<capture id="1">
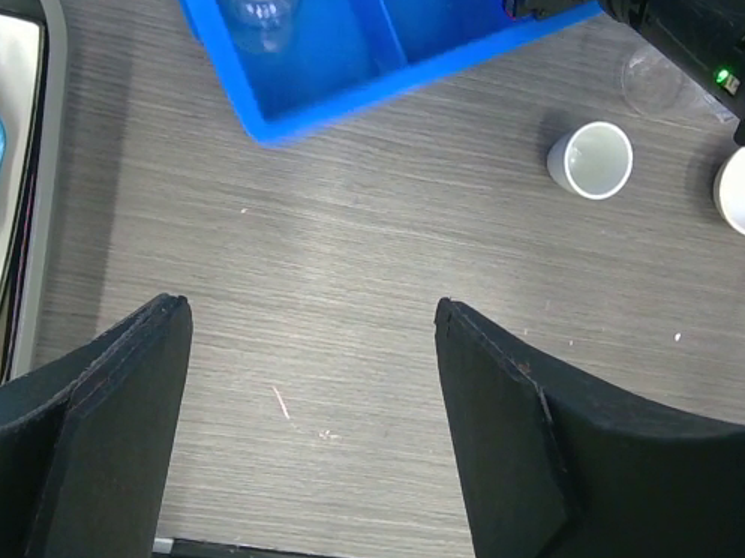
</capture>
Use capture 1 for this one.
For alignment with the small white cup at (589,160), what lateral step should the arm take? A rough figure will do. right by 18 cm
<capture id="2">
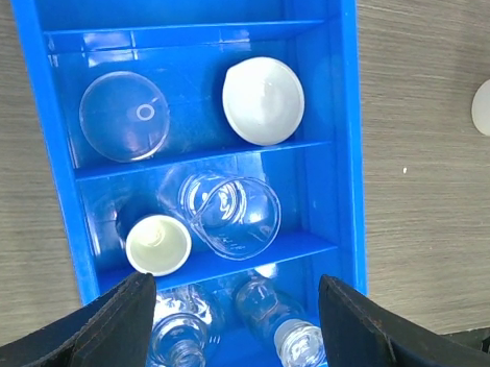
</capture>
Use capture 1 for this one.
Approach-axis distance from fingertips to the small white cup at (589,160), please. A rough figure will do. ~20 cm
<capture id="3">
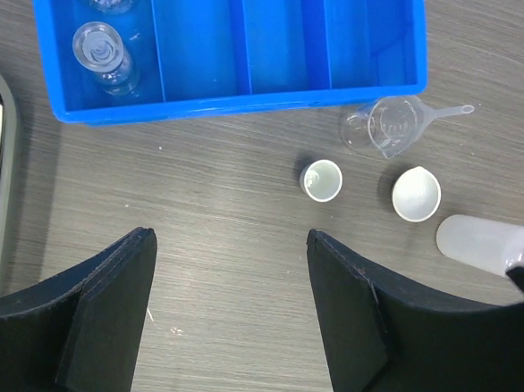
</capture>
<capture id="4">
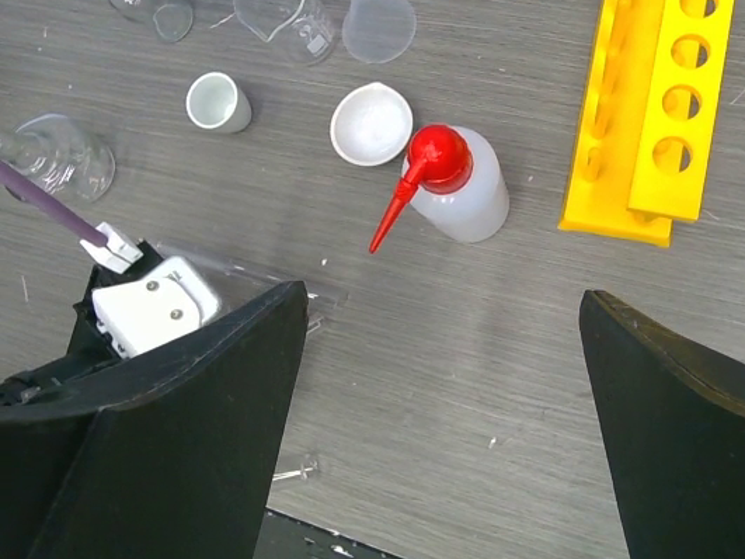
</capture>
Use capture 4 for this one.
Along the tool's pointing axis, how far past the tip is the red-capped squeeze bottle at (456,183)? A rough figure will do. ~13 cm
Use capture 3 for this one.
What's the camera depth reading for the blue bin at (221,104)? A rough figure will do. ~31 cm
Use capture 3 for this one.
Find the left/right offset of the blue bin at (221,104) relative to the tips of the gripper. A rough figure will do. left by 1 cm
